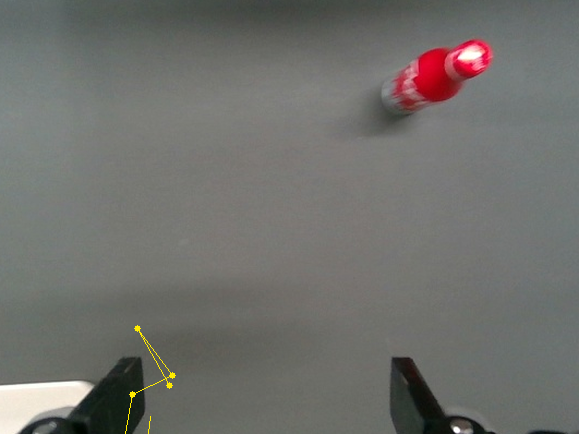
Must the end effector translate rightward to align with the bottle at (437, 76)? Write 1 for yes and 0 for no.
1
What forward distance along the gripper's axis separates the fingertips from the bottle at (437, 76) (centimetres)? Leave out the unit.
26.0
